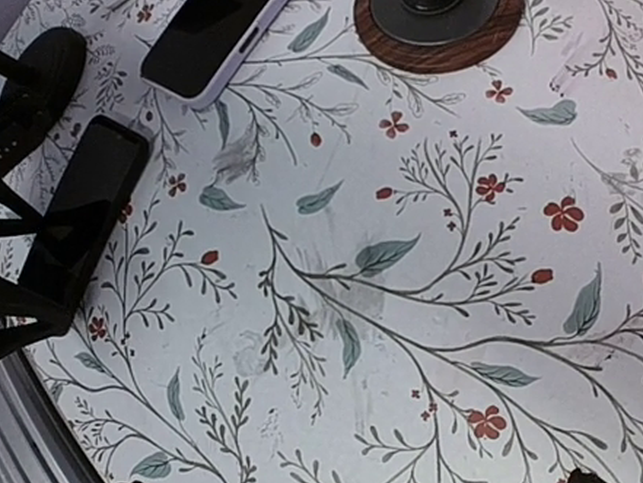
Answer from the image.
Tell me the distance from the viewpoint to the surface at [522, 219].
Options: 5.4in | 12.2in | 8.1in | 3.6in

8.1in

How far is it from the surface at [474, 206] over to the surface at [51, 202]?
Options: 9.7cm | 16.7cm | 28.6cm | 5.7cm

28.6cm

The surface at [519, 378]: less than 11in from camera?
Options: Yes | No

Yes

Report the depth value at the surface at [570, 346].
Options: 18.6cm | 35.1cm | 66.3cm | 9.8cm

18.6cm

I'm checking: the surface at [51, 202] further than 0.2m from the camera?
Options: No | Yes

Yes

